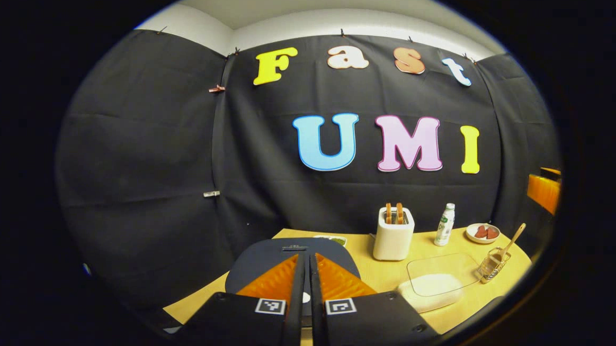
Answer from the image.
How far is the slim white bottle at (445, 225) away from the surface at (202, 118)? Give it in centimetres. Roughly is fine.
134 centimetres
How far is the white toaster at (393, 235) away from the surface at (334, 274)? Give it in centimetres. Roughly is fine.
47 centimetres
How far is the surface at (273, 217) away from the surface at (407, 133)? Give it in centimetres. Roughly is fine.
88 centimetres
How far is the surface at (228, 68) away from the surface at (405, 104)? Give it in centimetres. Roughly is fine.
117 centimetres
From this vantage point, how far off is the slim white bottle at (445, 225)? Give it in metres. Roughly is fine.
0.47 metres
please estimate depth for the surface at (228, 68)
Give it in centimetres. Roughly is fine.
89 centimetres
